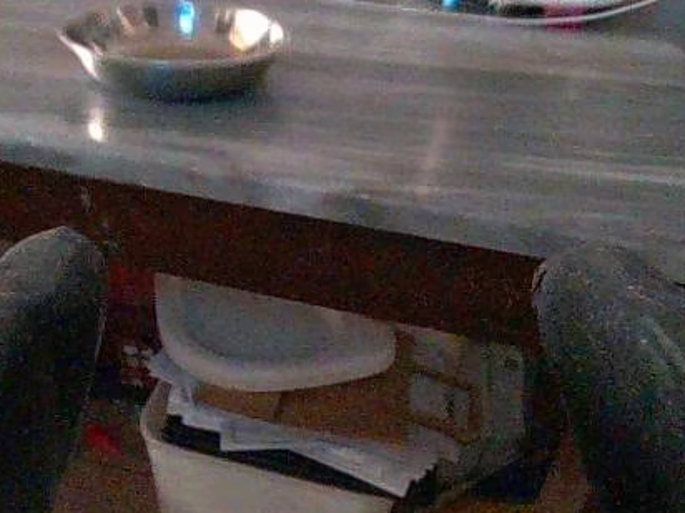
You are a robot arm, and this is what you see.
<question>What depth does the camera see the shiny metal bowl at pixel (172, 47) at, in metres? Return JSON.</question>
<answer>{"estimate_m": 0.425}</answer>
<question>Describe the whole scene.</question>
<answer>A grey, streaked tabletop with a dark reddish-brown edge fills the upper part of the view, and a shiny metal bowl rests on it at the left. Below it is a white bin holding papers, brown cardboard and a pale rounded piece that looks like a lid or tray. Two dark gripper fingers come in at the left and right, and the image is dim and grainy.</answer>
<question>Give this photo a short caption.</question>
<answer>Metal bowl above a full bin</answer>
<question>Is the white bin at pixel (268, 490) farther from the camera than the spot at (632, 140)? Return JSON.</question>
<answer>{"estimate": true}</answer>
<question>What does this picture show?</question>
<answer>A shiny metal bowl sits on a grey tabletop, with a white bin full of papers and cardboard underneath, seen between two dark gripper fingers.</answer>
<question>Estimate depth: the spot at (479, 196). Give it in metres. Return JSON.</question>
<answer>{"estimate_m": 0.318}</answer>
